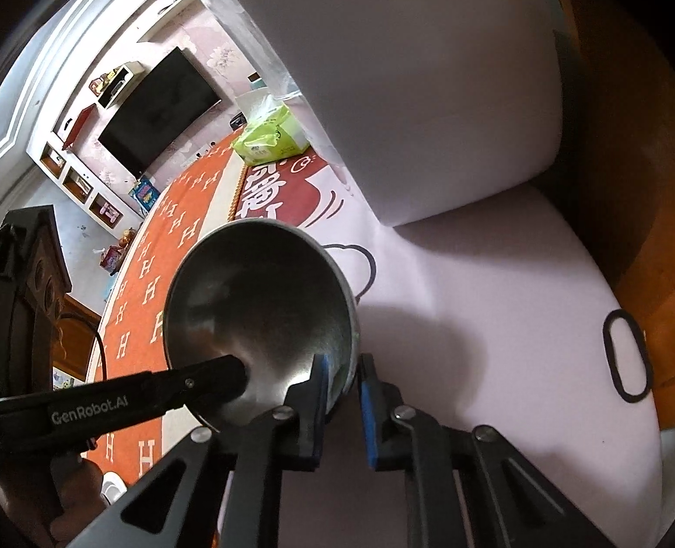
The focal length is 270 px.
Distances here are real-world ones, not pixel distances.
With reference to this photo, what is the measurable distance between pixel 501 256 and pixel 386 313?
0.079 meters

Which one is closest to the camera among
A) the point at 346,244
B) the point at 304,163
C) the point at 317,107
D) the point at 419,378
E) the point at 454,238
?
the point at 317,107

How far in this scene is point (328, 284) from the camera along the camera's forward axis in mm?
124

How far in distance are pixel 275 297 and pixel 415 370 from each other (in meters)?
0.085

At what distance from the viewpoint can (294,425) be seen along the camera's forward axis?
71 mm

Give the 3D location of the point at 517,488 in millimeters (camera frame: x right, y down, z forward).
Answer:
(46, 54, 40)

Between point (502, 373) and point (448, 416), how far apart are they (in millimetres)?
34

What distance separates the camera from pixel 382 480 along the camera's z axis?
0.101m

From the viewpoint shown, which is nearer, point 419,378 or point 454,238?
point 419,378

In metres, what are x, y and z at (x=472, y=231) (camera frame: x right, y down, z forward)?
(0.088, -0.029, 0.157)

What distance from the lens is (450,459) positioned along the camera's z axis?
5.0 centimetres

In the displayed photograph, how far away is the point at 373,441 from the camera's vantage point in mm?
65

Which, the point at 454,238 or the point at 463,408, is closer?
the point at 463,408

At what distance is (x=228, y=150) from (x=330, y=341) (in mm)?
648

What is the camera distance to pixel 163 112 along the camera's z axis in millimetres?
1462

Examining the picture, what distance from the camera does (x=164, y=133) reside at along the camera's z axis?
159.9 cm

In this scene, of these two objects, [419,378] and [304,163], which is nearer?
[419,378]

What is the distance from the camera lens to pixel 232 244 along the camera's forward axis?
0.437 feet

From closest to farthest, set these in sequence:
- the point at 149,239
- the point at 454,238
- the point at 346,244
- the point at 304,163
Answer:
1. the point at 454,238
2. the point at 346,244
3. the point at 304,163
4. the point at 149,239

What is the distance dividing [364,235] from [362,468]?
0.156 meters

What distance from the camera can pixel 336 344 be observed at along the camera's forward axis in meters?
0.121

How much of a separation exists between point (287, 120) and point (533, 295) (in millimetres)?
342

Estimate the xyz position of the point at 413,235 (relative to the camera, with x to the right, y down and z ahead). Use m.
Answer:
(0.052, -0.027, 0.178)
